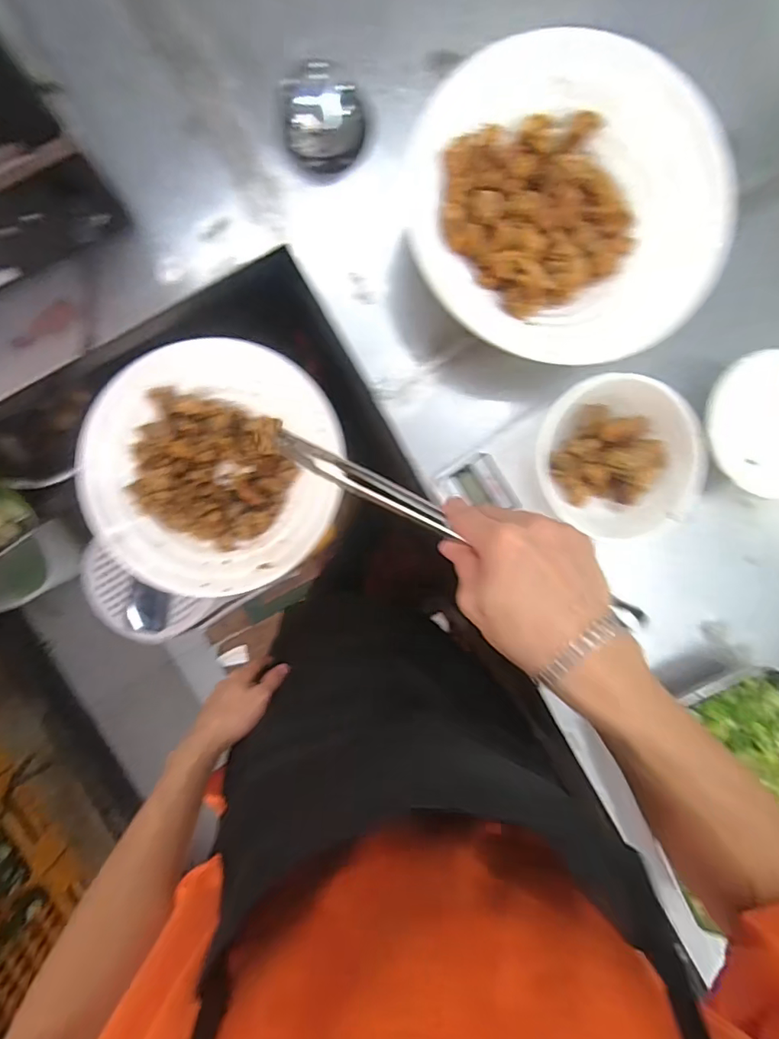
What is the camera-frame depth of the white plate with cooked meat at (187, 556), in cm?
60.4
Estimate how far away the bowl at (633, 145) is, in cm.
49.0
